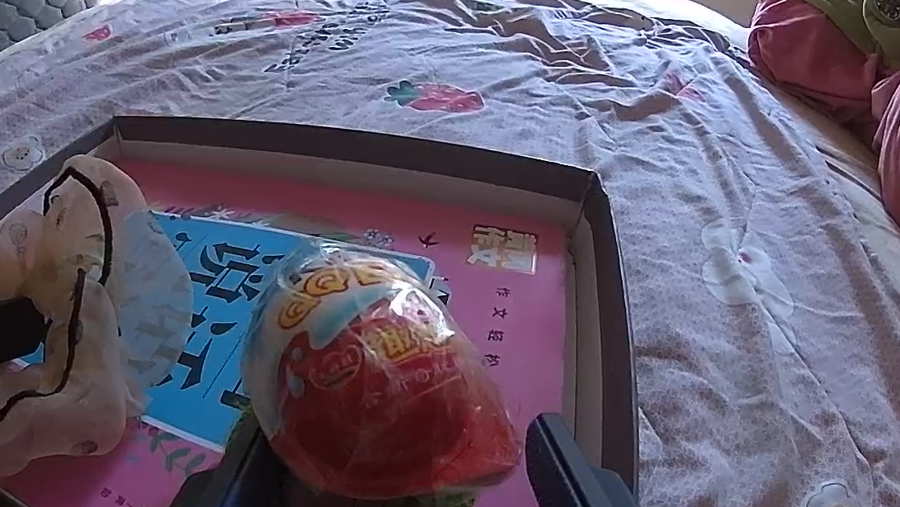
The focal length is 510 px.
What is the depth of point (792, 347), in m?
0.197
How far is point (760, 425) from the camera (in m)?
0.159
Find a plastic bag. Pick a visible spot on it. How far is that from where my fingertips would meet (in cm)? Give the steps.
Where the fingertips would meet: at (409, 433), depth ≈ 12.9 cm
Plastic bag: at (366, 384), depth ≈ 9.2 cm
Ahead = object depth - fingertip depth = 9.2 - 12.9 = -3.7 cm
Right of the fingertips ≈ -0.8 cm
Down from the fingertips ≈ -2.0 cm
Straight-line distance = √(ahead² + right² + down²) = √((-3.7)² + (-0.8)² + (-2.0)²) = 4.3 cm
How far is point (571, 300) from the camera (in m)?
0.202
